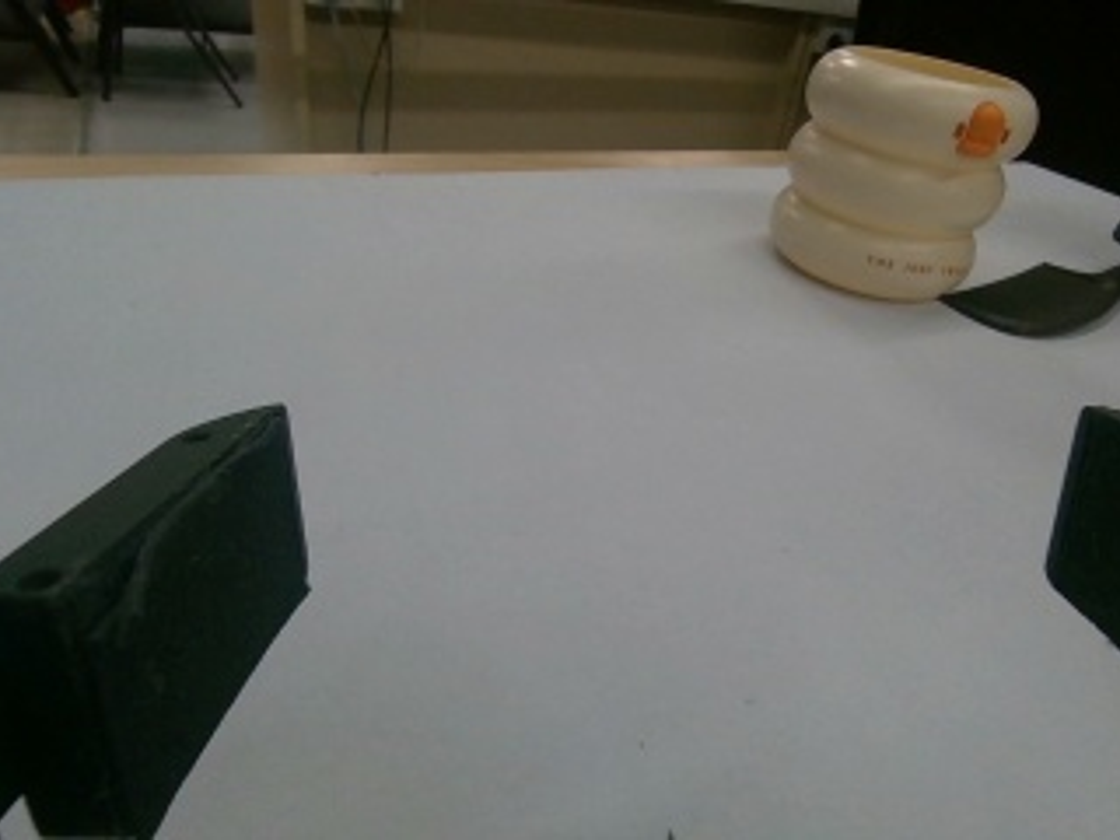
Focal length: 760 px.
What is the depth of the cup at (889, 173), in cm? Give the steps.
Real span ≈ 10.2 cm
Endpoints: (789, 143), (1000, 207)
Apparent span = √((1000 - 789)² + (207 - 143)²) = 220 px
Distance = focal length × real span / apparent span = 760 × 10.2 / 220 = 35.2 cm
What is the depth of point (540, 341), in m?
0.291
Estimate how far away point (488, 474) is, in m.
0.220
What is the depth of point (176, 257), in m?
0.303
